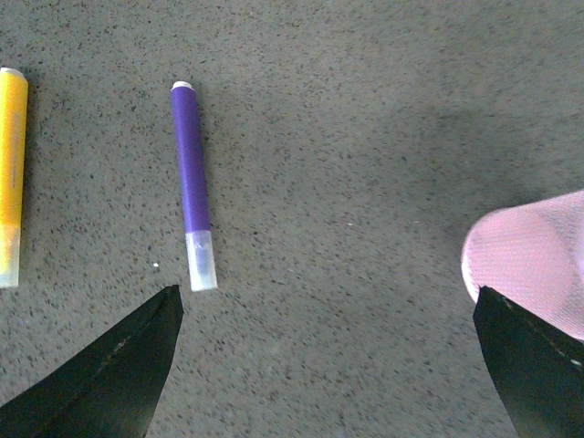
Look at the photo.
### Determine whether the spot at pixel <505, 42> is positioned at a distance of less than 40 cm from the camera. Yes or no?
Yes.

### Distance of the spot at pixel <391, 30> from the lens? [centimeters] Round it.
It's about 27 cm away.

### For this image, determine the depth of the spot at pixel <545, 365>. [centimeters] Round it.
About 8 cm.

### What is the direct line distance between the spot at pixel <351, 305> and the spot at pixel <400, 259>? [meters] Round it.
Close to 0.04 m.

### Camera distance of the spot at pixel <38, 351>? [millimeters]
About 205 mm.

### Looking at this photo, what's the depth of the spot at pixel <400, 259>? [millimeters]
It's about 237 mm away.

